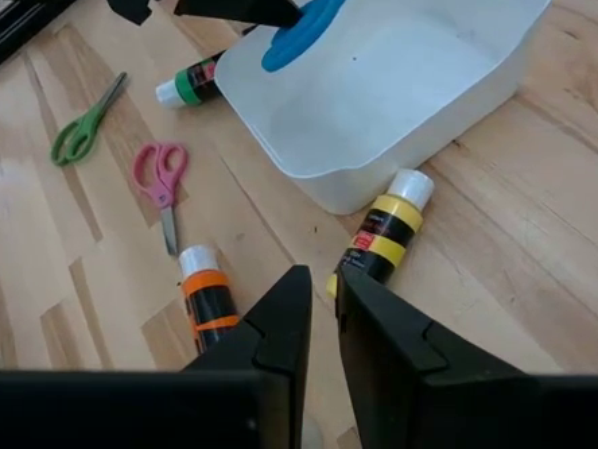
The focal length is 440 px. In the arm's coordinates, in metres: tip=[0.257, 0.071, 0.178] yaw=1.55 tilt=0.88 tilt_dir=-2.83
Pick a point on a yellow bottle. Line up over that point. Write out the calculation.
Yellow bottle: at (388, 228)
Where the gripper would land: (416, 368)
Error right in the image: about -0.003 m
Error up in the image: about 0.081 m
Image right, in the arm's axes = (cos(yaw), sin(yaw)) = (cos(1.55), sin(1.55)) = (0.021, 1.000)
Image up, in the arm's axes = (-sin(yaw), cos(yaw)) = (-1.000, 0.021)
Move = error right * image right + error up * image up = -0.003 * (0.021, 1.000) + 0.081 * (-1.000, 0.021) = (-0.081, -0.001) m
Target = tip + move = (0.257, 0.071) + (-0.081, -0.001) = (0.176, 0.070) m
Length of the move = sqrt((-0.081)^2 + (-0.001)^2) = 0.081 m
Lined up before the move (within 0.02 m)? 0.081 >= 0.02, so no
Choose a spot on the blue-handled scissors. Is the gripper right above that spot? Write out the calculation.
Blue-handled scissors: at (296, 38)
Where the gripper would land: (416, 368)
Error right in the image: about -0.035 m
Error up in the image: about 0.181 m
Image right, in the arm's axes = (cos(yaw), sin(yaw)) = (cos(1.55), sin(1.55)) = (0.021, 1.000)
Image up, in the arm's axes = (-sin(yaw), cos(yaw)) = (-1.000, 0.021)
Move = error right * image right + error up * image up = -0.035 * (0.021, 1.000) + 0.181 * (-1.000, 0.021) = (-0.182, -0.031) m
Target = tip + move = (0.257, 0.071) + (-0.182, -0.031) = (0.075, 0.040) m
Length of the move = sqrt((-0.182)^2 + (-0.031)^2) = 0.185 m
Lined up (within 0.02 m)? 0.185 >= 0.02, so no
